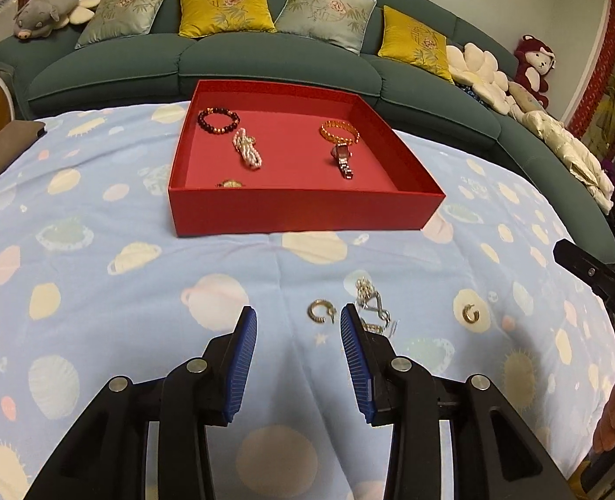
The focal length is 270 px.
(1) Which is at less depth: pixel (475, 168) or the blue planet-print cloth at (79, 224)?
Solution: the blue planet-print cloth at (79, 224)
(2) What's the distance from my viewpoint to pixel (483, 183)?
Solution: 39.9 centimeters
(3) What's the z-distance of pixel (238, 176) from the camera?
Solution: 25.5 centimeters
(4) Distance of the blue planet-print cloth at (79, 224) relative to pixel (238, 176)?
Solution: 16.3 centimeters
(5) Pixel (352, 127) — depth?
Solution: 36.4 centimeters
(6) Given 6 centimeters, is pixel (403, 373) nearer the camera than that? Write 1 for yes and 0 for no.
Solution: 0
